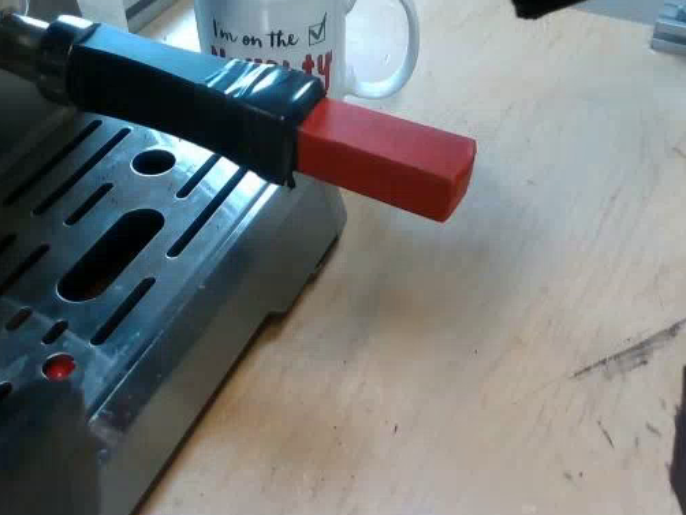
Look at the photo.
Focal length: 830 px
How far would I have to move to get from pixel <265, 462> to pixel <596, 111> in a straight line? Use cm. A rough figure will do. approximately 31 centimeters
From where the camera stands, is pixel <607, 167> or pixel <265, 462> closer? pixel <265, 462>
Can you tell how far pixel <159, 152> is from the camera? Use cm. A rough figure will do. approximately 37 centimeters
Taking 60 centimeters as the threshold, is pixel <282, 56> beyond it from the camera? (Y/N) N
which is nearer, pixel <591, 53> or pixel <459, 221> pixel <459, 221>
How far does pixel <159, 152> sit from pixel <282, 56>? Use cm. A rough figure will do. approximately 9 centimeters
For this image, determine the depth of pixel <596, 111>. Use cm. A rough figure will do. approximately 51 centimeters
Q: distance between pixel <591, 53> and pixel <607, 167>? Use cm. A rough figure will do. approximately 13 centimeters
